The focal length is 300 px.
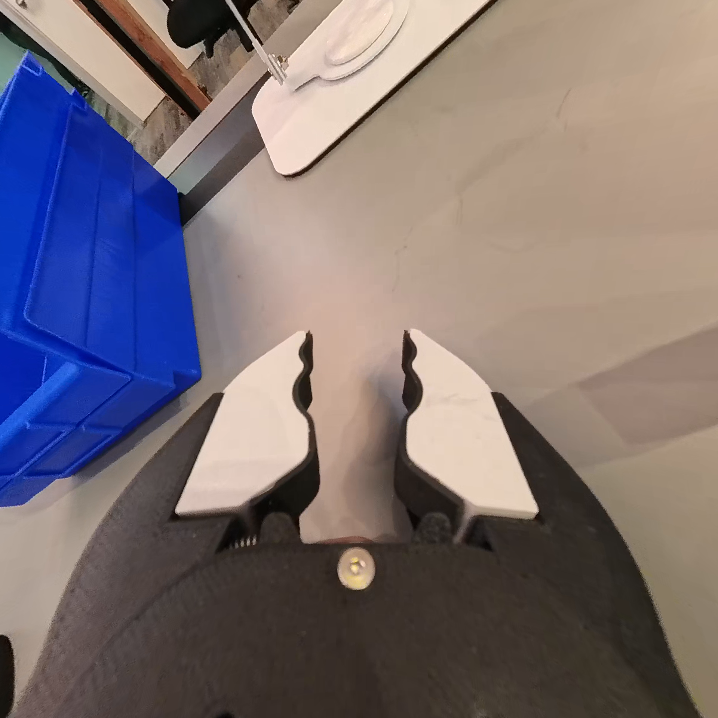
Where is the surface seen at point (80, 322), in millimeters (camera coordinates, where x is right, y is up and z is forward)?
(-151, 20, 164)

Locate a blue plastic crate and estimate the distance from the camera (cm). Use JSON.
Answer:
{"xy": [86, 291], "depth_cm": 17.6}

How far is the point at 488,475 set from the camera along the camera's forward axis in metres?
0.068

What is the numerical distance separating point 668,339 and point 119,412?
0.933ft

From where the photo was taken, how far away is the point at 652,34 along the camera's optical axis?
0.141 m

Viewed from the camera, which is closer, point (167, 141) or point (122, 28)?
point (122, 28)

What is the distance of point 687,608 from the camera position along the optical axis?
0.088 metres

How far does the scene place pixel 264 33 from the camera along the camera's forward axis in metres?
2.185

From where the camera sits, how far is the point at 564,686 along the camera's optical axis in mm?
38

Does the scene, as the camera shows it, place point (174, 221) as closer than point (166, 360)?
No

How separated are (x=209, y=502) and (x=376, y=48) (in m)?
0.318

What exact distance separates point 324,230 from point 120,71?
13.432 ft

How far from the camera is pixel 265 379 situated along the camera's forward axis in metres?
0.096

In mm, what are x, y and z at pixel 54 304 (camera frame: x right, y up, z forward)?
(-157, 28, 155)

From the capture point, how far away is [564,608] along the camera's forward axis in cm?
4.5

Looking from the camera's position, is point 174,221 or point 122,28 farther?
point 122,28

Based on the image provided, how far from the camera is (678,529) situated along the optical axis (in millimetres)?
94

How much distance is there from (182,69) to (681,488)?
2825 millimetres
